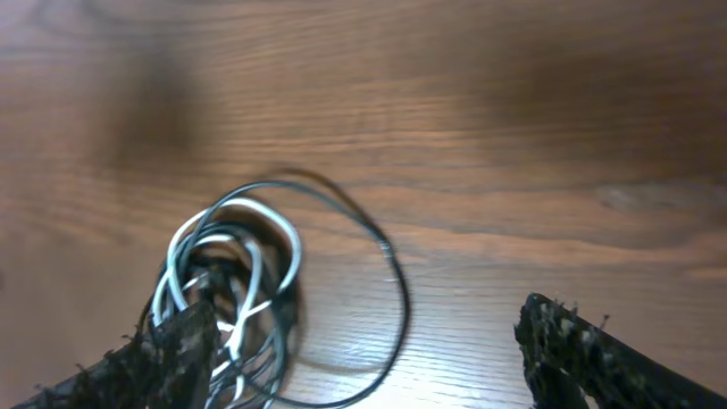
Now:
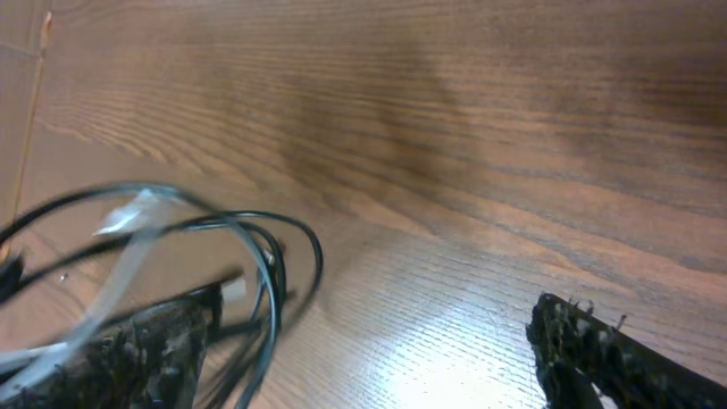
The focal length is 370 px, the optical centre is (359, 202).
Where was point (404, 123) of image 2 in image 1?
[245, 160]
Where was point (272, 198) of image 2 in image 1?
[134, 250]
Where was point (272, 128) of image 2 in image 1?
[125, 184]
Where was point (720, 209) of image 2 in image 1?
[465, 188]
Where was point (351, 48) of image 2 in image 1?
[190, 101]
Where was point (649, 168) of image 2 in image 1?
[421, 167]
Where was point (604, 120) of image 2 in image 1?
[388, 136]
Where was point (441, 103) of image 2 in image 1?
[271, 140]
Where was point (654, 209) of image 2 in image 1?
[430, 196]
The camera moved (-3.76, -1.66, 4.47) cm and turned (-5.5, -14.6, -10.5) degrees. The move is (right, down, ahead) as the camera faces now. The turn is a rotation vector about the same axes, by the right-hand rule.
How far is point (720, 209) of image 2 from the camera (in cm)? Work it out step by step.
In image 1: (465, 188)
Lens distortion: small
Without the rotation = (465, 188) rotated by (5.5, 14.6, 10.5) degrees = (583, 180)
Shift in x = 583 − 720 = -137 px
Pixels from centre = 583 − 359 = 224 px
Depth = (focal length × move right − pixels from centre × move ahead) ÷ shift = (370 × (-3.76) − 224 × 4.47) ÷ (-137) = (-1391.2 − 1001.28) ÷ (-137) = -2392.48 ÷ (-137) = 17.5 cm
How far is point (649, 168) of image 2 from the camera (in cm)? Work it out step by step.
In image 1: (421, 167)
Lens distortion: small
Without the rotation = (421, 167) rotated by (5.5, 14.6, 10.5) degrees = (535, 149)
Shift in x = 535 − 649 = -114 px
Pixels from centre = 535 − 359 = 176 px
Depth = (focal length × move right − pixels from centre × move ahead) ÷ shift = (370 × (-3.76) − 176 × 4.47) ÷ (-114) = (-1391.2 − 786.72) ÷ (-114) = -2177.92 ÷ (-114) = 19.1 cm
